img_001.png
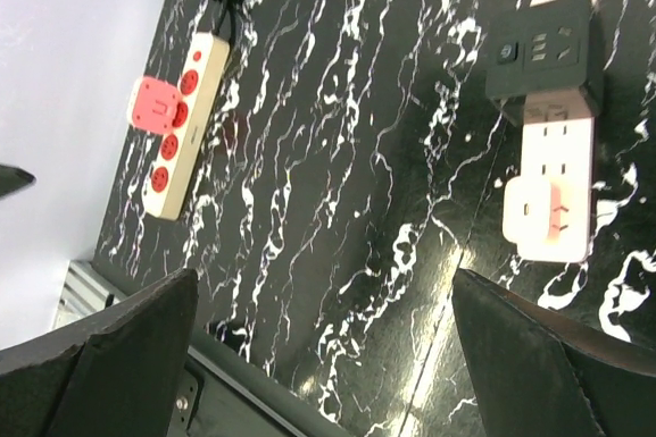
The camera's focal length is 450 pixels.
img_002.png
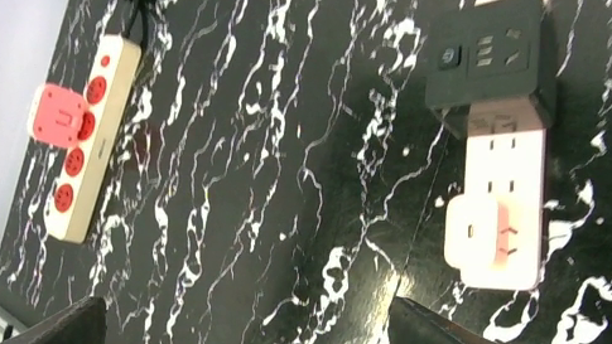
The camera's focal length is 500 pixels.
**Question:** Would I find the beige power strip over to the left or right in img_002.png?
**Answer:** Left

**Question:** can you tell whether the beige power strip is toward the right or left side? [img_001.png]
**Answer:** Left

